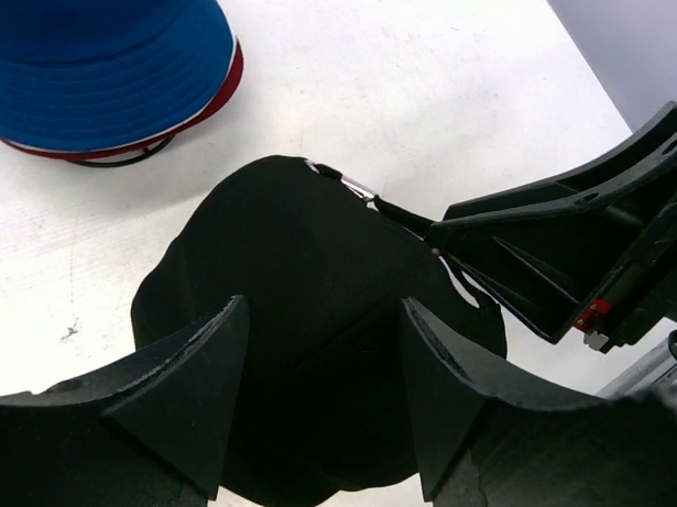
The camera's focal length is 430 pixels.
Operator: Which lies at the greater depth: the point at <325, 432> or the point at <451, 439>? Answer in a sentence.
Robot: The point at <325, 432> is further away.
Operator: Distance from the point at <408, 362> to the point at <59, 365>? Tell me briefly.
Robot: Roughly 0.323 m.
Operator: Let me know the depth of the point at <151, 498>. Tell me briefly.
Robot: Roughly 0.075 m.
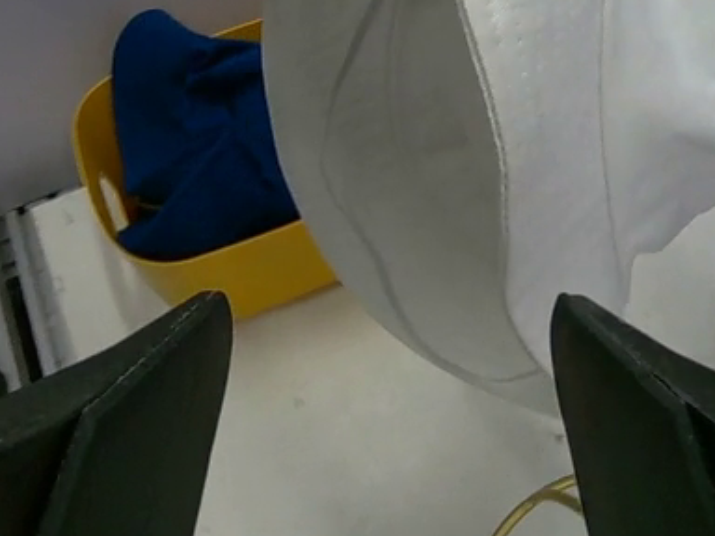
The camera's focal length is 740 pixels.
Operator: Which lies at the greater depth: the point at <688, 97> or the point at <235, 92>? Answer in a sentence.
Robot: The point at <235, 92> is further away.
Operator: Distance from the point at <337, 334> to the point at <120, 136>? Tell me briefly.
Robot: Roughly 0.230 m.
Operator: Let me know the depth of the point at <337, 334>. Tell me briefly.
Robot: Roughly 0.577 m.
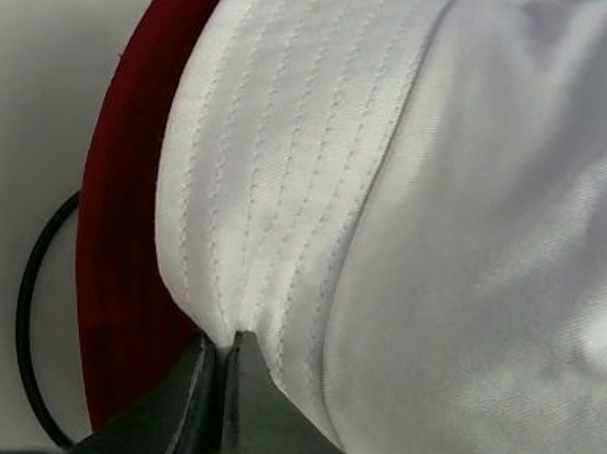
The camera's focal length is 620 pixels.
Operator: Which lies at the greater depth: the point at <123, 21> or the point at <462, 440>? Answer in a sentence.
Robot: The point at <123, 21> is further away.
Operator: Distance from the point at <538, 101> to the point at <462, 440>? Tell me briefly.
Robot: Roughly 0.076 m.
Operator: Let me know the depth of the point at <308, 178>. Tell me briefly.
Robot: Roughly 0.140 m.
